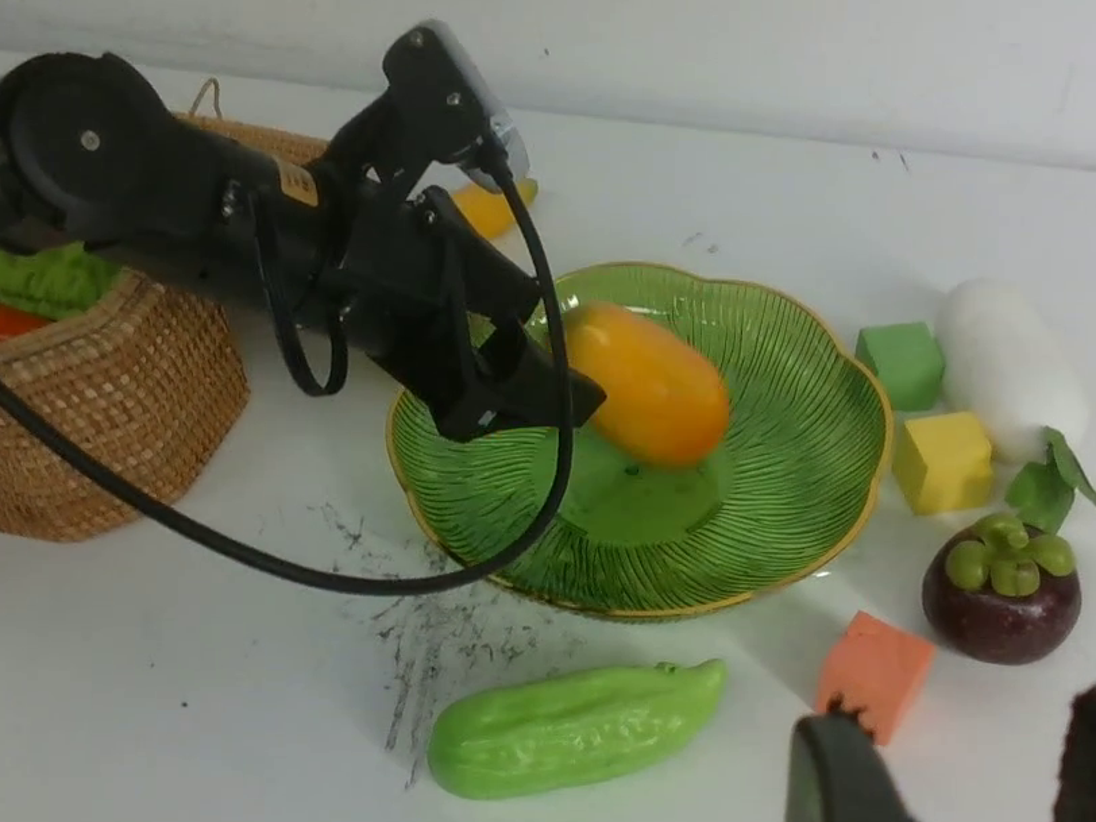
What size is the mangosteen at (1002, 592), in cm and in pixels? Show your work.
Physical span ≈ 6.1 cm
Endpoints: (973, 656), (1033, 528)
Apparent span = √((1033 - 973)² + (656 - 528)²) = 141 px
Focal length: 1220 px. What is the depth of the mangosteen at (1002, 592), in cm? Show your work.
Depth = focal length × physical span / apparent span = 1220 × 6.1 / 141 = 52.8 cm
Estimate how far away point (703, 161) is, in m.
0.83
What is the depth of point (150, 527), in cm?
64.8
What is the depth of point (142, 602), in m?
0.61
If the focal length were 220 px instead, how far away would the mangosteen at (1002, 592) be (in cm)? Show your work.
Depth = focal length × physical span / apparent span = 220 × 6.1 / 141 = 9.5 cm
